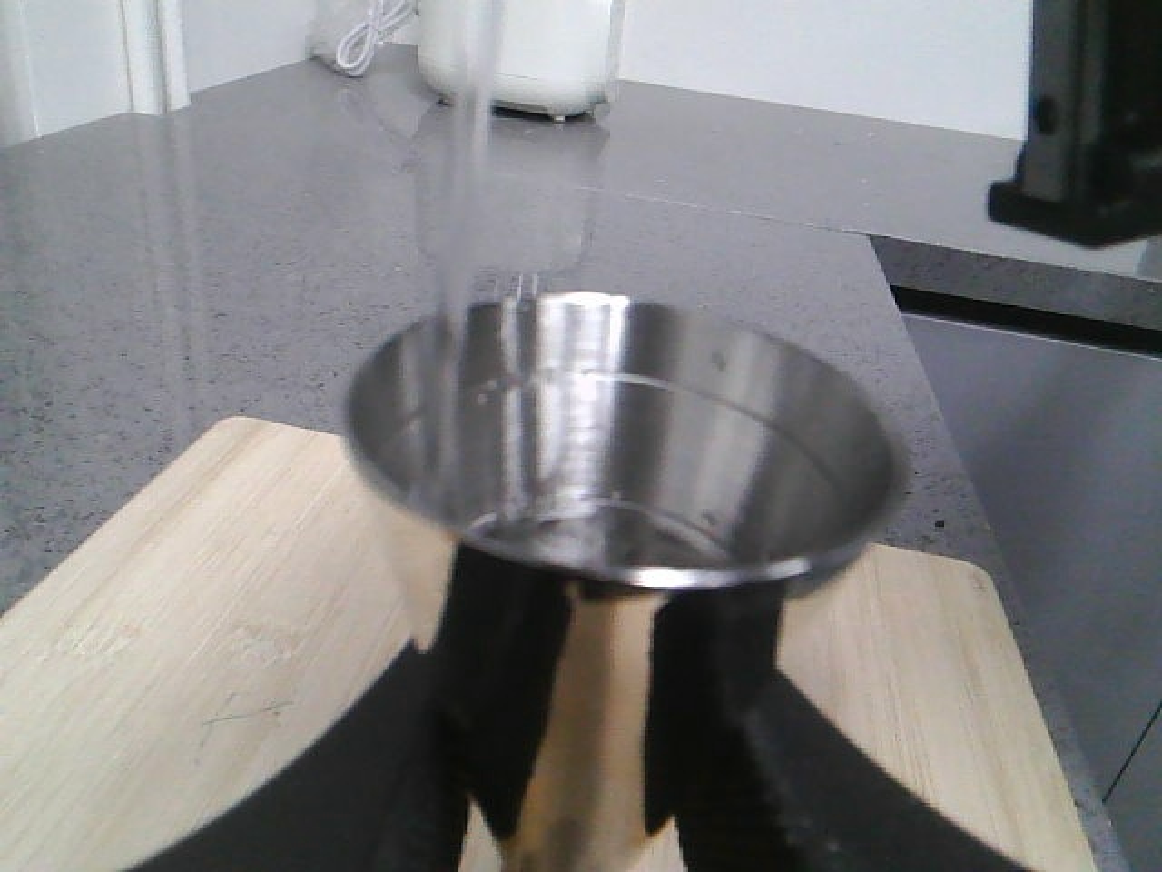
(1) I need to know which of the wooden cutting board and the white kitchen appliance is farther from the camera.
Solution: I think the white kitchen appliance.
